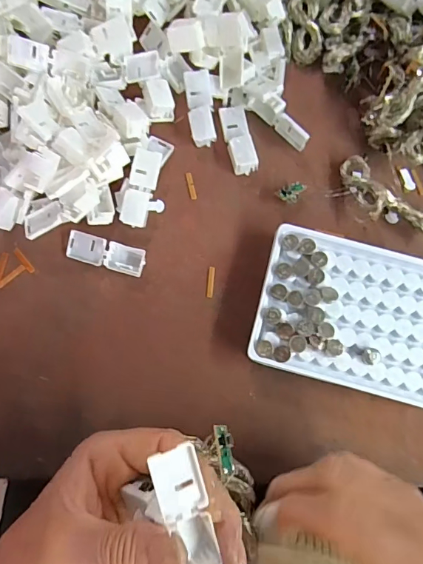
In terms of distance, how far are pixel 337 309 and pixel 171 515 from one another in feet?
0.55

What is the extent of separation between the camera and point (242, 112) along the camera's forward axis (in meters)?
0.33

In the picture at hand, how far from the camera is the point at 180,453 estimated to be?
0.17 m

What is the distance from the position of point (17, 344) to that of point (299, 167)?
24.3cm

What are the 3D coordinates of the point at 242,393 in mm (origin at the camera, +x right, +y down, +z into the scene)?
(21, 75, 288)

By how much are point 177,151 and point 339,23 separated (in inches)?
6.37

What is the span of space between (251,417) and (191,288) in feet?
0.32

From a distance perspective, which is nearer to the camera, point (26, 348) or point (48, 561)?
point (48, 561)

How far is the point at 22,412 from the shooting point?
28.2cm

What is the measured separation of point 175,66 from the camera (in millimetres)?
338

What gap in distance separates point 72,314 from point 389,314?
0.706ft

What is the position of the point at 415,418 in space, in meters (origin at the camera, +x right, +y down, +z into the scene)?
(0.137, 0.092, 0.286)

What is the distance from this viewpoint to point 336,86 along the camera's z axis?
0.34 meters

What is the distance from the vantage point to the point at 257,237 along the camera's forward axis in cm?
31.1

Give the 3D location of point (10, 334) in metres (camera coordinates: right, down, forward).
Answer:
(-0.140, 0.036, 0.296)

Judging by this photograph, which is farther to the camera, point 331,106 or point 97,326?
point 331,106

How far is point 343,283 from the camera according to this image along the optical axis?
286 mm

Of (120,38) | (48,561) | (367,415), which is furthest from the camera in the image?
(120,38)

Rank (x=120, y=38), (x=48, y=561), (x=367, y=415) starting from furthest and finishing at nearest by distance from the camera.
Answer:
(x=120, y=38), (x=367, y=415), (x=48, y=561)

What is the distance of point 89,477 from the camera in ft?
0.67

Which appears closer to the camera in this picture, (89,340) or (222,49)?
(89,340)

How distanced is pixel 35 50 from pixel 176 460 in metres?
0.29

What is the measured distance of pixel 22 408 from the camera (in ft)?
0.93
